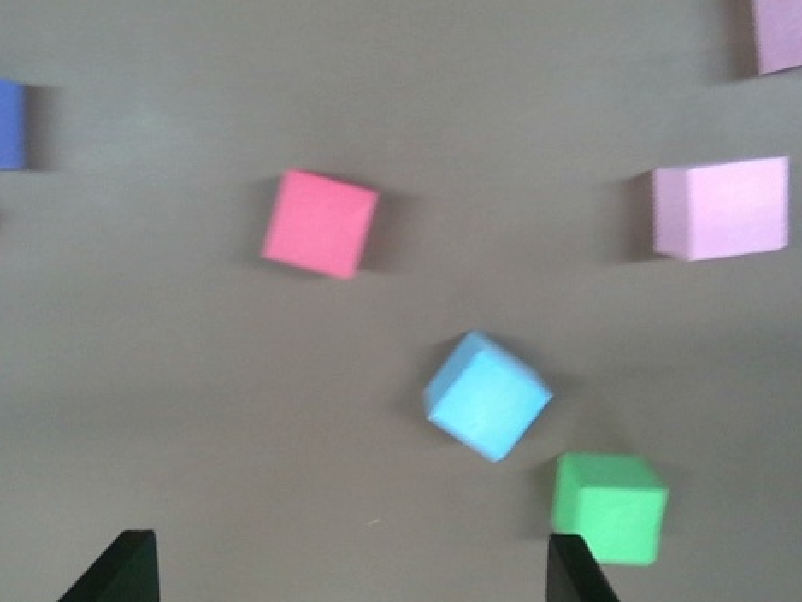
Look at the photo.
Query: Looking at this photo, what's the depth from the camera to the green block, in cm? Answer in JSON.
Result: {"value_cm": 47.4}
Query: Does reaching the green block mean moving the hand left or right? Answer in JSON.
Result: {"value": "right"}
